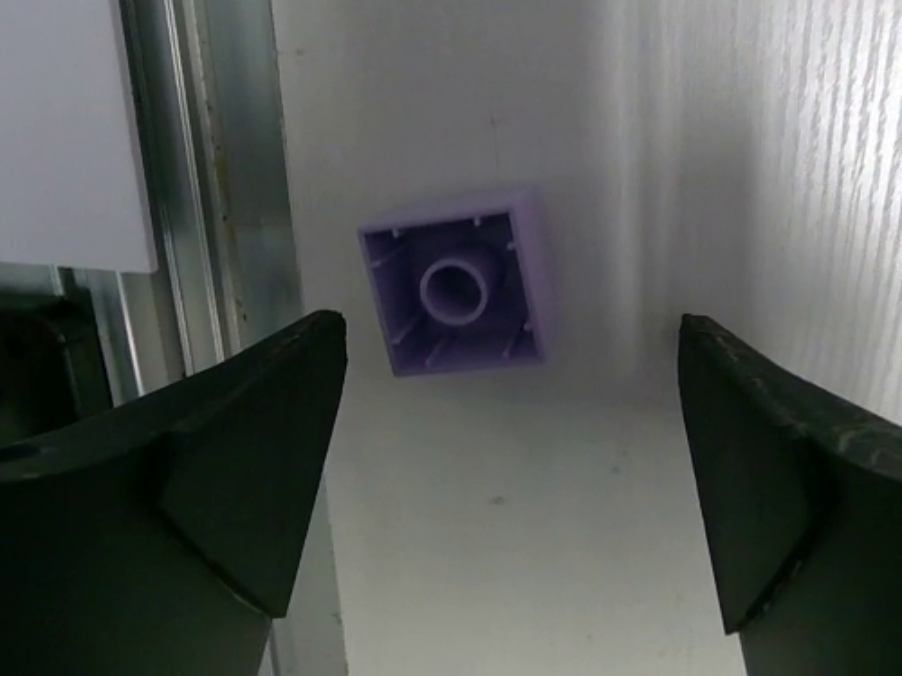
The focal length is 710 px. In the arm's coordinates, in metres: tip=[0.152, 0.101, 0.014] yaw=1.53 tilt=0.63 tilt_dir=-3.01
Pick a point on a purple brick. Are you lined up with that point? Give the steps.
Purple brick: pixel (457, 265)
Going straight down, the gripper lands at: (507, 329)
Offset right in the image ≈ -0.008 m
Offset up in the image ≈ 0.016 m
Image right, in the arm's axes = (cos(yaw), sin(yaw)) = (cos(1.53), sin(1.53)) = (0.041, 0.999)
Image up, in the arm's axes = (-sin(yaw), cos(yaw)) = (-0.999, 0.041)
Move = offset right × image right + offset up × image up = -0.008 × (0.041, 0.999) + 0.016 × (-0.999, 0.041) = (-0.016, -0.007) m
New position = tip + move = (0.152, 0.101) + (-0.016, -0.007) = (0.136, 0.094) m
Length of the move = √((-0.016)² + (-0.007)²) = 0.017 m
Lined up (within 0.02 m)? 0.017 < 0.02, so yes
